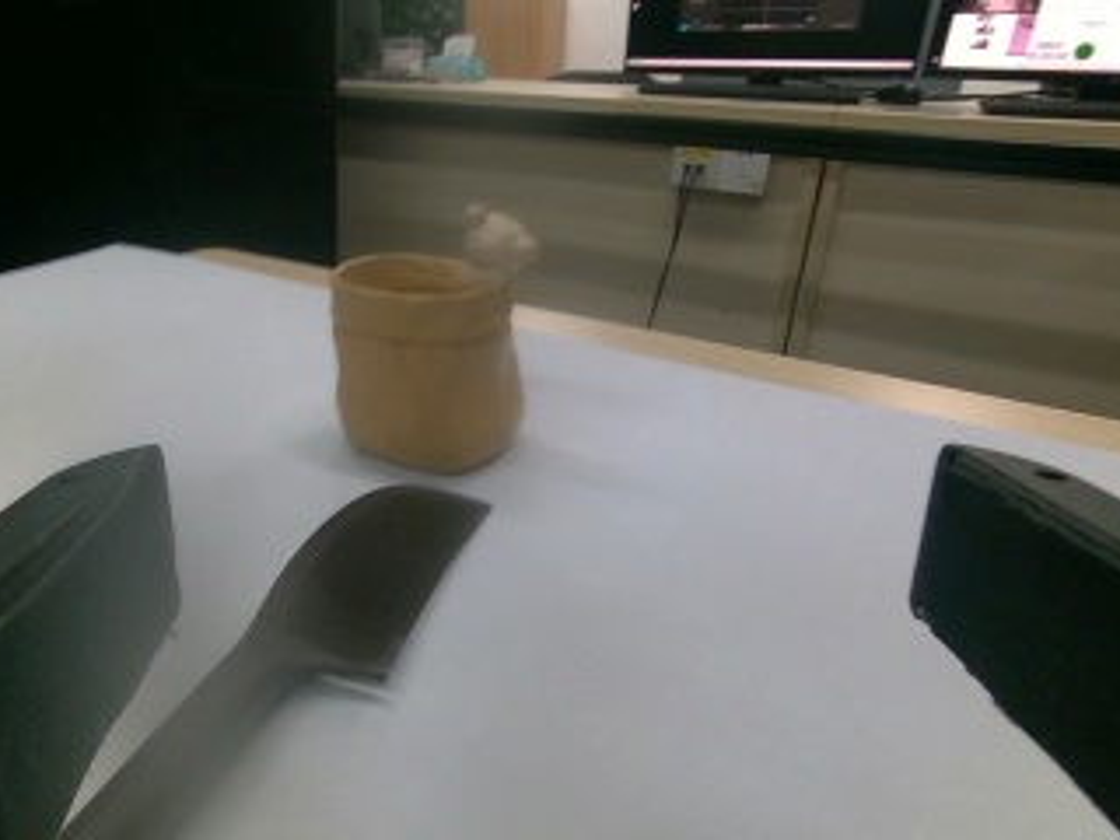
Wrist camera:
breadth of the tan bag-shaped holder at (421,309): 0.07 metres
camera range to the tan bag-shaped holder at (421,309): 0.30 metres
